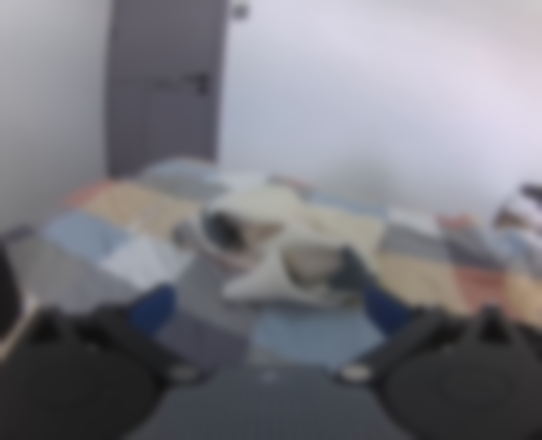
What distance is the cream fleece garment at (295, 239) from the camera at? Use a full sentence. Looking through the camera, the cream fleece garment at (295, 239) is about 0.42 m away.
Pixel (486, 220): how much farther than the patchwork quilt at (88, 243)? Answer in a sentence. The depth of pixel (486, 220) minus the depth of the patchwork quilt at (88, 243) comes out to 0.63 m.
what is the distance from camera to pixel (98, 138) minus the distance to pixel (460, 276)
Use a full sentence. Pixel (98, 138) sits deeper in the scene than pixel (460, 276), by 1.07 m.
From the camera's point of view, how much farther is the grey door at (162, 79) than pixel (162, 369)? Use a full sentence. Seen from the camera, the grey door at (162, 79) lies further off than pixel (162, 369) by about 1.37 m.
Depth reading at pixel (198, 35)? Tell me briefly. The distance from the camera to pixel (198, 35) is 1.27 m.
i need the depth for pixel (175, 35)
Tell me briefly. Pixel (175, 35) has a depth from the camera of 1.30 m.
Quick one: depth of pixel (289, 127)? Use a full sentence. From where the picture was taken, pixel (289, 127) is about 1.33 m away.
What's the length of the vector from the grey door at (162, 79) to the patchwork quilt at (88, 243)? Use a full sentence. The distance of the grey door at (162, 79) from the patchwork quilt at (88, 243) is about 1.25 m.
